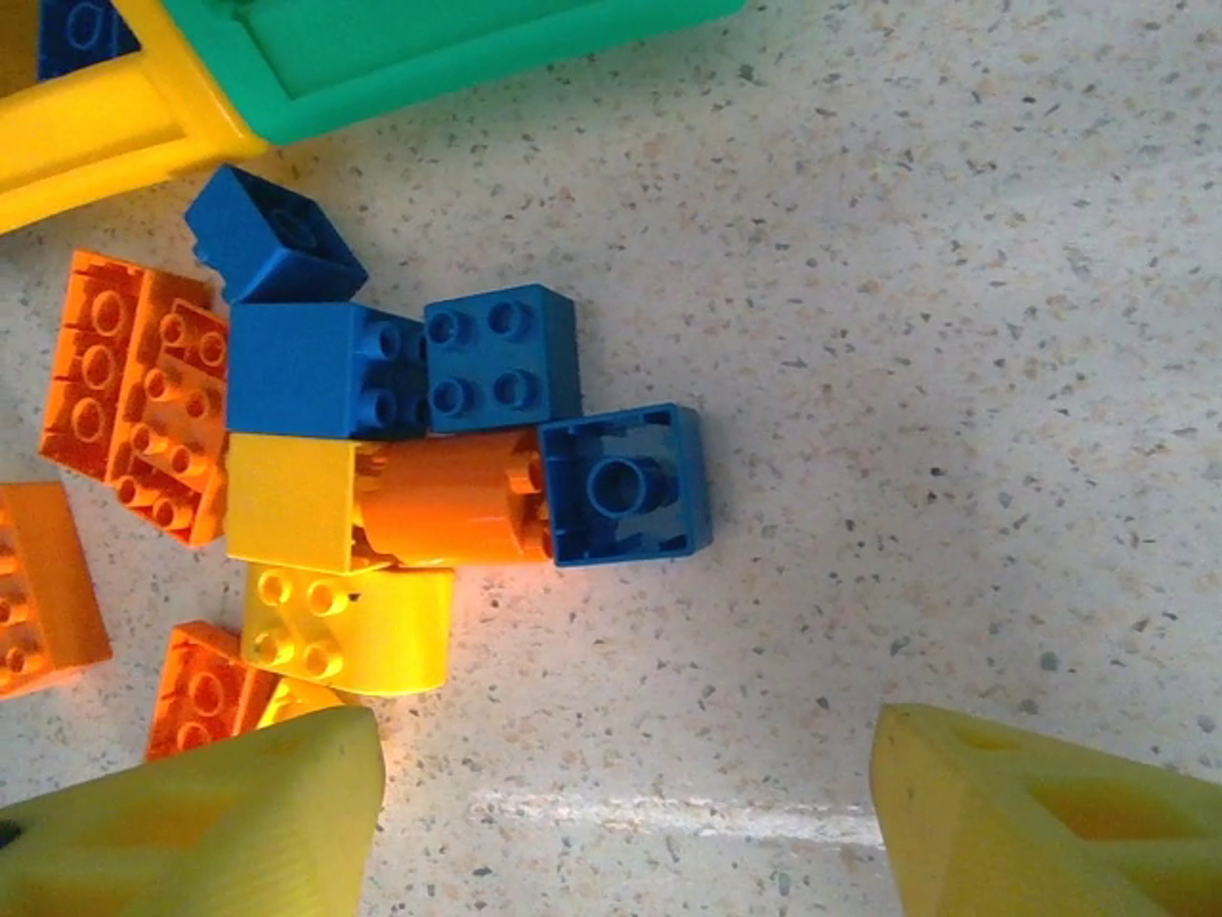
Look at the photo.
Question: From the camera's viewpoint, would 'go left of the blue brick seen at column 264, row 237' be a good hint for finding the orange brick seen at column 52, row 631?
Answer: yes

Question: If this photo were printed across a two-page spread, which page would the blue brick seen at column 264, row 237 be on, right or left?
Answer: left

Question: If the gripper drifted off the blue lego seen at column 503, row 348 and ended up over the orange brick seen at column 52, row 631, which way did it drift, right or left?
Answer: left

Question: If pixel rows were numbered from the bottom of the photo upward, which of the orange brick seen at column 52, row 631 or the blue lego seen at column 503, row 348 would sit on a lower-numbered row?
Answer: the orange brick

